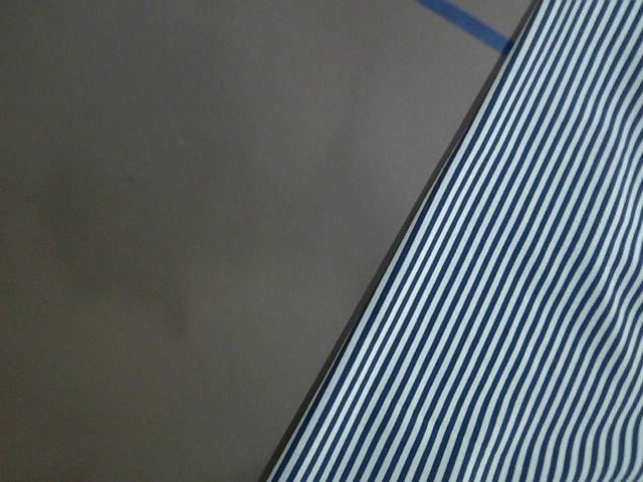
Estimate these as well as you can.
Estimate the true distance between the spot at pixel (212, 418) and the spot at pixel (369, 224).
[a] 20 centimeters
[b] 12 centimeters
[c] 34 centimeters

[b] 12 centimeters

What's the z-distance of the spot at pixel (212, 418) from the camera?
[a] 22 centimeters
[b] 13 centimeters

[a] 22 centimeters

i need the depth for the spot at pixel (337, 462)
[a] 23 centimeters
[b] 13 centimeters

[a] 23 centimeters

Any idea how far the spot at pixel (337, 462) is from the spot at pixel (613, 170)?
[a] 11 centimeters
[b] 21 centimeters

[b] 21 centimeters

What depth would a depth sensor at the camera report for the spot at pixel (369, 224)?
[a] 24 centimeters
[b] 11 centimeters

[a] 24 centimeters

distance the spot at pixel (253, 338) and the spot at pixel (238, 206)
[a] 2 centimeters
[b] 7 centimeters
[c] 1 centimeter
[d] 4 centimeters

[b] 7 centimeters

